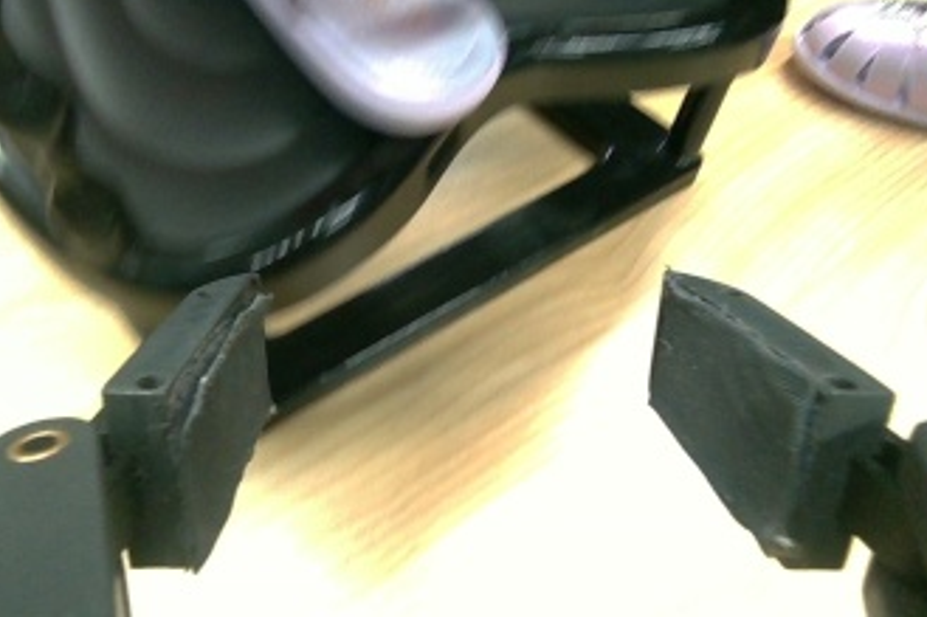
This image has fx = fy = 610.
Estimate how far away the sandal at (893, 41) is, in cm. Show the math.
True size ~ 5.8 cm
Edges: (893, 1), (893, 116)
Apparent size = 116 - 1 = 115 px
Depth = focal length * true size / apparent size = 610 * 5.8 / 115 = 30.8 cm
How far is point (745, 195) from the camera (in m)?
0.30
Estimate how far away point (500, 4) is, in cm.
18.0
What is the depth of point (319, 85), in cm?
16.4
